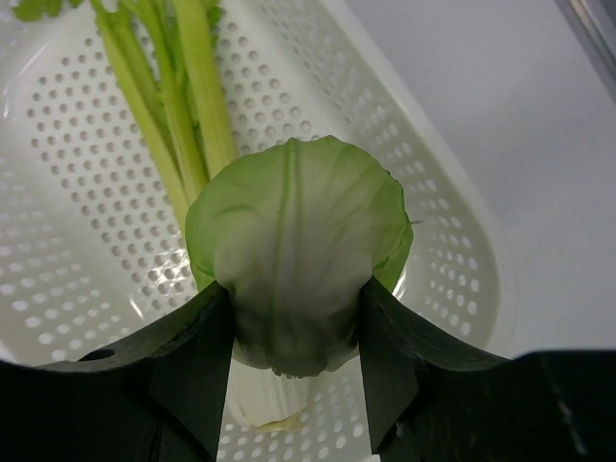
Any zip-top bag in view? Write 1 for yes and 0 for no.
0
